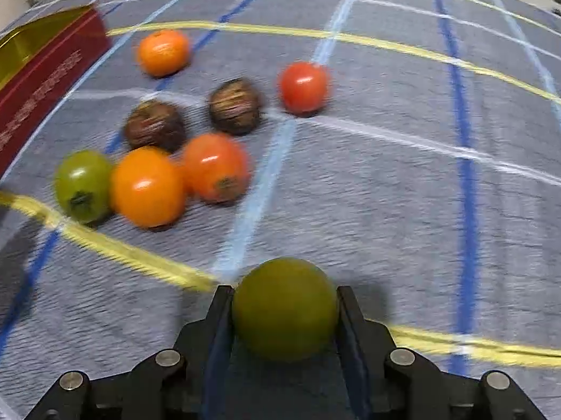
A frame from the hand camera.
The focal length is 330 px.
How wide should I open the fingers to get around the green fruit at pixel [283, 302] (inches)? 1.3 in
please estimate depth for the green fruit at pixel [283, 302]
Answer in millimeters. 95 mm
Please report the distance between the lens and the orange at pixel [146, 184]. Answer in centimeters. 13.4 cm
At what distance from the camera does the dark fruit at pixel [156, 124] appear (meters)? 0.164 m
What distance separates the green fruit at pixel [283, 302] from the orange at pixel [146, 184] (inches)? 3.2 in
